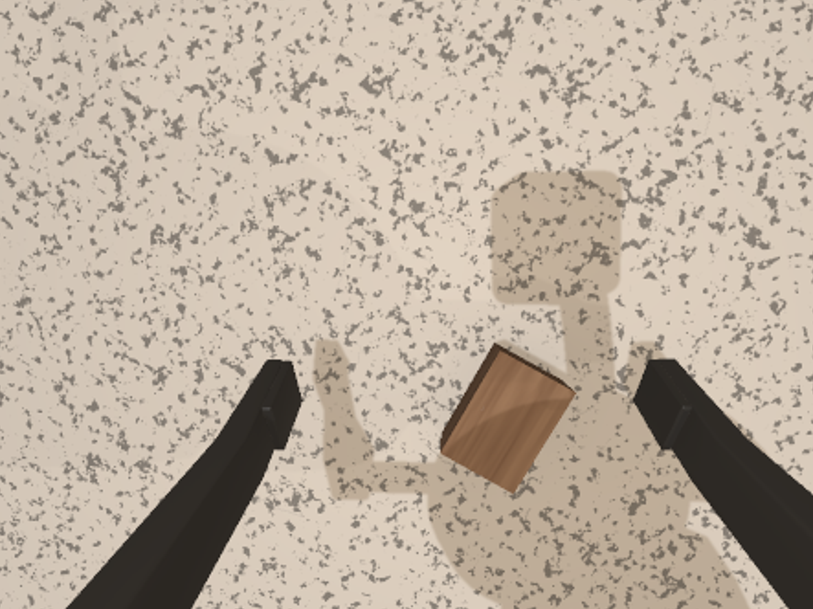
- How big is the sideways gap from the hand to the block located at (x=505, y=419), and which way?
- 0.5 in to the right
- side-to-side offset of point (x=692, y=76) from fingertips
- 2.7 in to the right
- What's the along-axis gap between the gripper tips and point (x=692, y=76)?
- Around 2.3 in
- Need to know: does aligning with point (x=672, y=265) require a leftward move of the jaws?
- No
